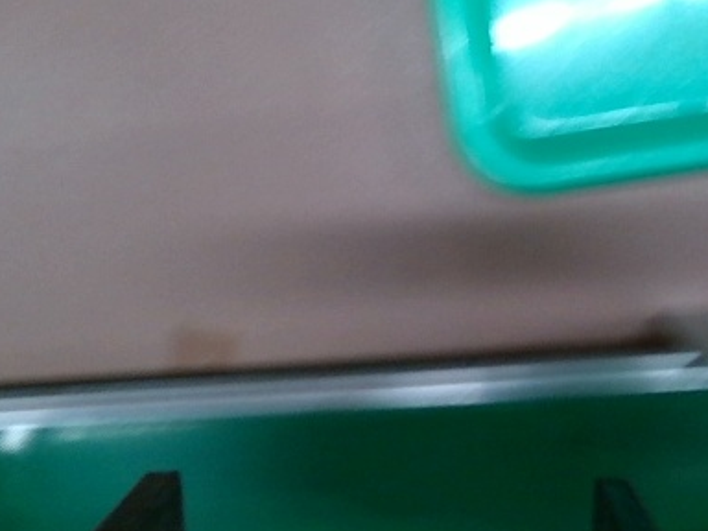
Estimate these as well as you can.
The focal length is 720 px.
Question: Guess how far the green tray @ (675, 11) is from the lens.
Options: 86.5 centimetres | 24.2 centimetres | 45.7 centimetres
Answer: 24.2 centimetres

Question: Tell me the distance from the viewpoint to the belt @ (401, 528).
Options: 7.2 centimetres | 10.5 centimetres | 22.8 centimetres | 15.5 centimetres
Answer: 22.8 centimetres

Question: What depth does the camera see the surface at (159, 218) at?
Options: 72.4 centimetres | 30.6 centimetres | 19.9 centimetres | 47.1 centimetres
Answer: 30.6 centimetres

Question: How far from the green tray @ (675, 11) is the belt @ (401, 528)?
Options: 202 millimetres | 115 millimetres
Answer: 202 millimetres

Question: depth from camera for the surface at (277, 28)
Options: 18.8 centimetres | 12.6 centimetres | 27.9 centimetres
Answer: 27.9 centimetres

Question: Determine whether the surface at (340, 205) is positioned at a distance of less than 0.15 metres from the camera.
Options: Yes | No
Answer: No

